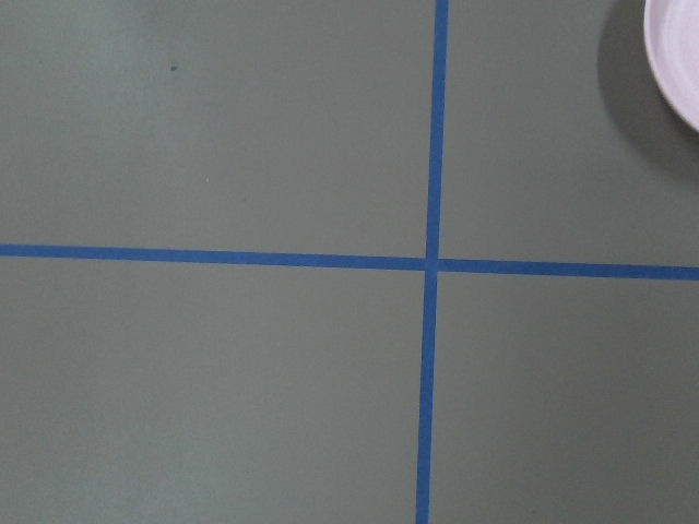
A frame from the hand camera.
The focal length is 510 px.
Query: Is the separation between the surface at (537, 467) and the camera under 70 cm? True or false?
Result: True.
Query: How far is the surface at (263, 36) from where the picture was taken (centimeters)? Number only.
Result: 41.4
Query: How far from the camera would you say the surface at (662, 87) is (centimeters)? Number only.
Result: 35.5
Query: How far does the camera sit from the surface at (382, 30) (centimeters)? Number only.
Result: 40.5
